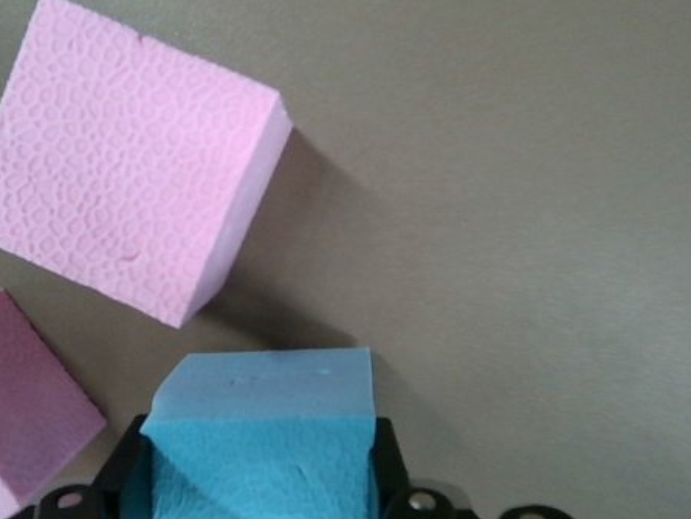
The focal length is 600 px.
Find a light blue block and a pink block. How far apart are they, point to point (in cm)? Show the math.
Light blue block: pixel (261, 436), depth: about 13.6 cm
Pink block: pixel (127, 161), depth: about 14.0 cm
Gap across the image: about 7.0 cm
Depth gap = 14.0 - 13.6 = 0.4 cm
Straight-line distance = sqrt(gap across the image^2 + depth gap^2) = sqrt(7.0^2 + 0.4^2) = 7.0 cm
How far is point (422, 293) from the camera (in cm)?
19.9
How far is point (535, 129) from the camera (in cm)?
19.3
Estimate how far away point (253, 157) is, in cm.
14.1
